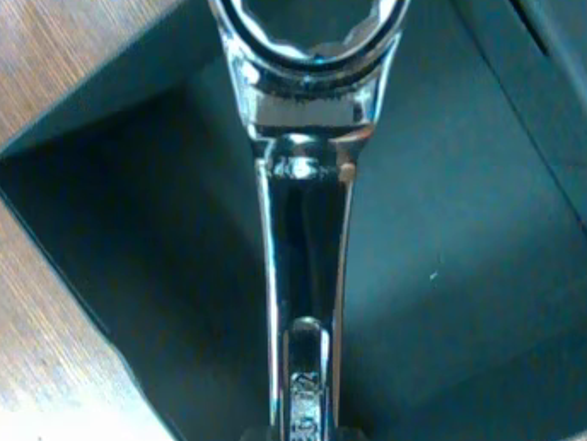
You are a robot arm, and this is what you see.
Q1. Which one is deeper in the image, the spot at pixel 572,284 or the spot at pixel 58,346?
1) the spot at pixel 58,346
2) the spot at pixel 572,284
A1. 1

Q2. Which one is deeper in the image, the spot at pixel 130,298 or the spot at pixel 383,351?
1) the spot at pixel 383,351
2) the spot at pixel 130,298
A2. 1

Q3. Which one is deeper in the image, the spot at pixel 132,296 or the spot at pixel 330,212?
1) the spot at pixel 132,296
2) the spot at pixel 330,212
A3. 1

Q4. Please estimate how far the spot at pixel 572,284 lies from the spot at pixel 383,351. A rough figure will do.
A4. 4 inches

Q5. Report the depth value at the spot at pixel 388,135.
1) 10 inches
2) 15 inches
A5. 1

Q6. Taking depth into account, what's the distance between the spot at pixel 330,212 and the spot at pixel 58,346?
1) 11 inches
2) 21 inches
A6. 1

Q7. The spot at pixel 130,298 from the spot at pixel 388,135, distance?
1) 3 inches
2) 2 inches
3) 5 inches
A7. 3

